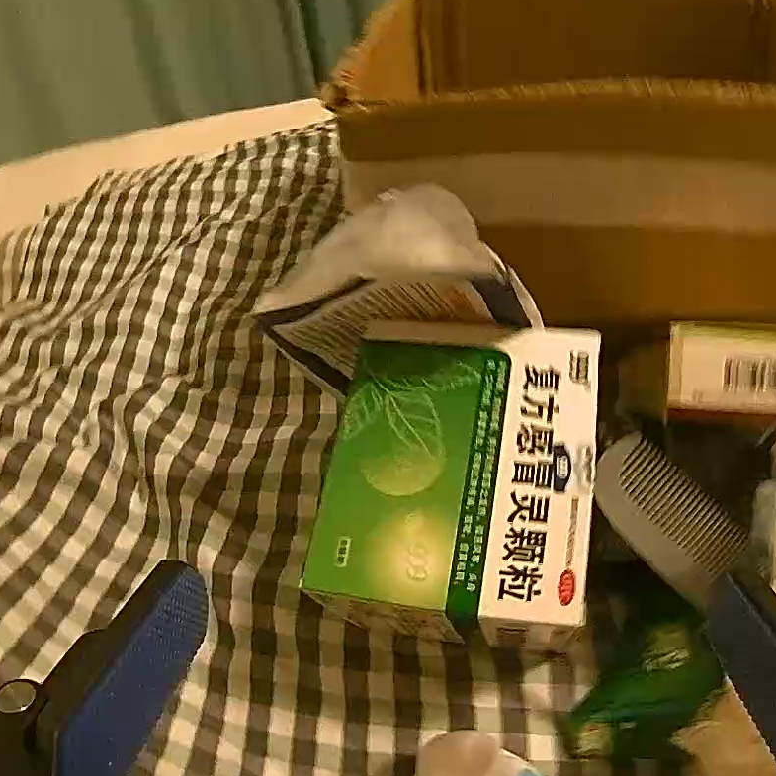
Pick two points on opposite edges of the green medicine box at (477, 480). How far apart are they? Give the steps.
Physical size ≈ 7.4 cm
Edge pixels: (325, 470), (593, 488)
Size in the image = √((593 - 325)² + (488 - 470)²) = 269 px
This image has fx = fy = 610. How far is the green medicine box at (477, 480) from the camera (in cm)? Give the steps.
Distance from the camera = focal length × physical size / size in the image = 610 × 7.4 / 269 = 16.8 cm
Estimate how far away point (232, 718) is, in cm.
18.6
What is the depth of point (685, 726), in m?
0.161
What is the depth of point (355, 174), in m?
0.212
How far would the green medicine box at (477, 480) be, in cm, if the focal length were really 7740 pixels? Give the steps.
Distance from the camera = focal length × physical size / size in the image = 7740 × 7.4 / 269 = 212.9 cm
